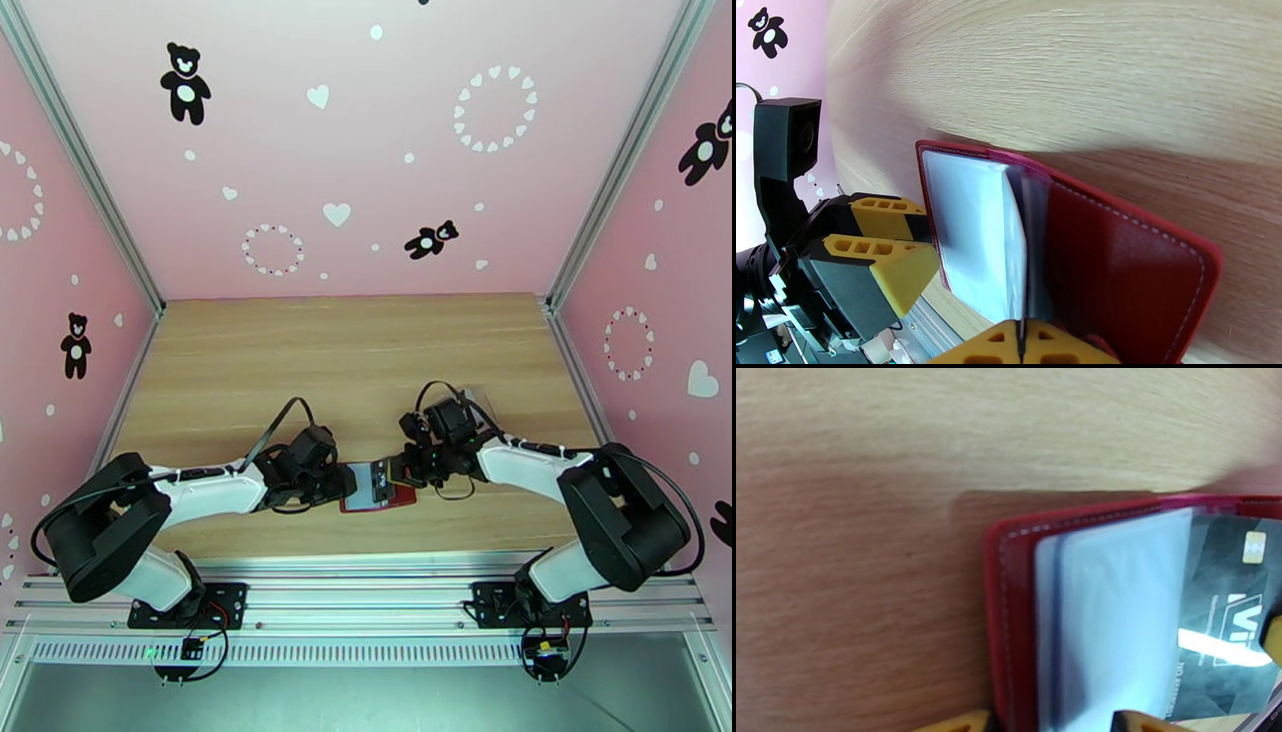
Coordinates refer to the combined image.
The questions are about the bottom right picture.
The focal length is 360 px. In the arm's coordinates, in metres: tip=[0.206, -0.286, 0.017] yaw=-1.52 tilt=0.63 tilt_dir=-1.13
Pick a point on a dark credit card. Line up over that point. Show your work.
Dark credit card: pixel (1234, 598)
Spot straight below the gripper: (1053, 720)
Gap right in the image: about 0.070 m
Gap up in the image: about 0.023 m
Image right, in the arm's axes = (cos(yaw), sin(yaw)) = (cos(-1.52), sin(-1.52)) = (0.051, -0.999)
Image up, in the arm's axes = (-sin(yaw), cos(yaw)) = (0.999, 0.051)
Move = gap right * image right + gap up * image up = 0.070 * (0.051, -0.999) + 0.023 * (0.999, 0.051) = (0.027, -0.069) m
Goal = tip + move = (0.206, -0.286) + (0.027, -0.069) = (0.233, -0.355) m
Length of the move = sqrt(0.027^2 + (-0.069)^2) = 0.074 m
Lined up to begin with (within 0.02 m)? 0.074 >= 0.02, so no
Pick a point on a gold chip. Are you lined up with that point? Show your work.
Gold chip: pixel (1253, 548)
Spot straight below the gripper: (1053, 720)
Gap right in the image: about 0.074 m
Gap up in the image: about 0.042 m
Image right, in the arm's axes = (cos(yaw), sin(yaw)) = (cos(-1.52), sin(-1.52)) = (0.051, -0.999)
Image up, in the arm's axes = (-sin(yaw), cos(yaw)) = (0.999, 0.051)
Move = gap right * image right + gap up * image up = 0.074 * (0.051, -0.999) + 0.042 * (0.999, 0.051) = (0.046, -0.072) m
Goal = tip + move = (0.206, -0.286) + (0.046, -0.072) = (0.252, -0.358) m
Length of the move = sqrt(0.046^2 + (-0.072)^2) = 0.085 m
Lined up (within 0.02 m)? 0.085 >= 0.02, so no
